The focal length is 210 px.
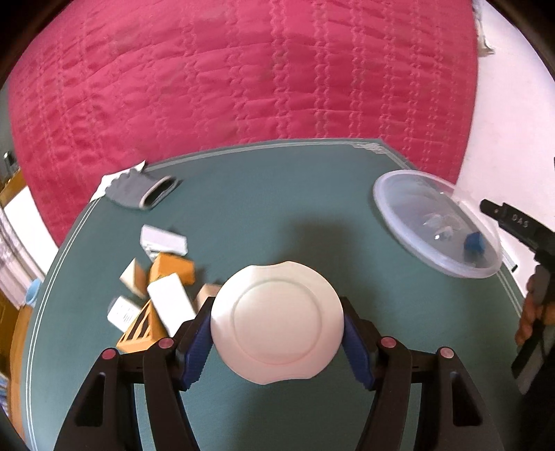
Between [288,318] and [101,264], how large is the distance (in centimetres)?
28.9

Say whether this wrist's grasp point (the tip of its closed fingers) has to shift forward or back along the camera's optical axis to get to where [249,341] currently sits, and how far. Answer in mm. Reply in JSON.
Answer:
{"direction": "back", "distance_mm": 37}

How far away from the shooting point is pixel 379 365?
6.4cm

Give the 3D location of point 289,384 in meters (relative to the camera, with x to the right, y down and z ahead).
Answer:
(0.009, 0.109, 0.140)

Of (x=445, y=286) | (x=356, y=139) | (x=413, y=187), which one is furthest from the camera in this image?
(x=356, y=139)

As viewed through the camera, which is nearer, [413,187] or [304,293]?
[304,293]

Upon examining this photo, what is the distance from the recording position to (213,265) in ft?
0.74

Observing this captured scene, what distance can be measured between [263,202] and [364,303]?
194 mm

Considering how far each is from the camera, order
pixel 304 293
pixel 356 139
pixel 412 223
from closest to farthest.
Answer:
pixel 304 293 < pixel 412 223 < pixel 356 139

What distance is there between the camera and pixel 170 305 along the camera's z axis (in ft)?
0.54

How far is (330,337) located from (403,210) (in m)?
0.26

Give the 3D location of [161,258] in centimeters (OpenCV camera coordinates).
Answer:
(-12.1, 1.5, 19.7)

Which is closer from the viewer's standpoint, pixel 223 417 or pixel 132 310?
pixel 223 417

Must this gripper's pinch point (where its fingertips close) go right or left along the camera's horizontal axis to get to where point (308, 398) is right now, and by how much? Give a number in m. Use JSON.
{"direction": "right", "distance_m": 0.023}

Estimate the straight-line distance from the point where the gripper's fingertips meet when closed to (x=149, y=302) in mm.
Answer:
119

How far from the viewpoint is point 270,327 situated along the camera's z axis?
0.322 feet

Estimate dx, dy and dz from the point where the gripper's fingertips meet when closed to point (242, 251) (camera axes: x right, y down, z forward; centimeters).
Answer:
(-4.1, -2.6, 10.9)

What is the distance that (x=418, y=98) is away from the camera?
1.402 ft

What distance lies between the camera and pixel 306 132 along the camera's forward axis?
49.1 centimetres

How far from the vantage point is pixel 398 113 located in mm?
467

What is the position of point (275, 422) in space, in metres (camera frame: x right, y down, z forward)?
(-0.002, 0.133, 0.118)

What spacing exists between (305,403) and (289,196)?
264mm

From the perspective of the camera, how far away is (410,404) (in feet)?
0.37

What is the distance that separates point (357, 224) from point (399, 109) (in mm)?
482

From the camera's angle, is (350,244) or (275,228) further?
(275,228)

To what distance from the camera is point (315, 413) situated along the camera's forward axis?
0.12 meters

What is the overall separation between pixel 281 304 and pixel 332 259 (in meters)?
0.14
